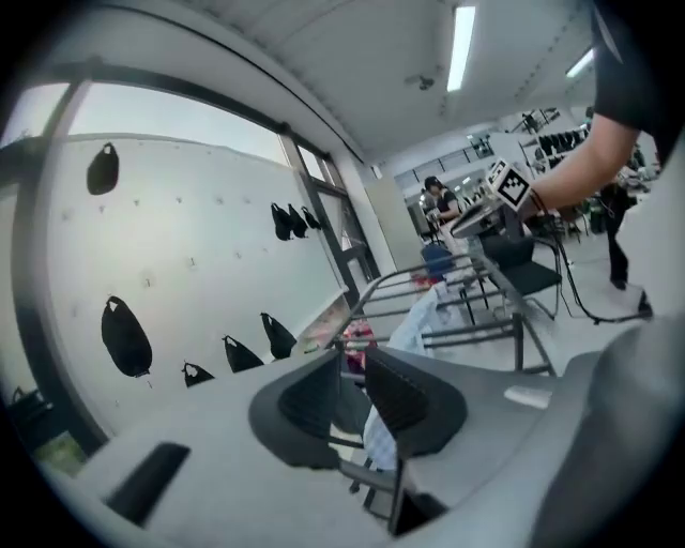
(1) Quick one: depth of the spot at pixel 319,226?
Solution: Close to 135 centimetres.
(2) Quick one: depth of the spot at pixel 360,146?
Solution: Close to 262 centimetres.
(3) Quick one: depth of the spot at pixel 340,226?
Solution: Close to 198 centimetres.
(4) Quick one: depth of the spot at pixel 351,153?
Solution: Close to 229 centimetres.
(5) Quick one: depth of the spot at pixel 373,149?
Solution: Close to 287 centimetres.
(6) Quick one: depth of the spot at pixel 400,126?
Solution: Close to 231 centimetres.
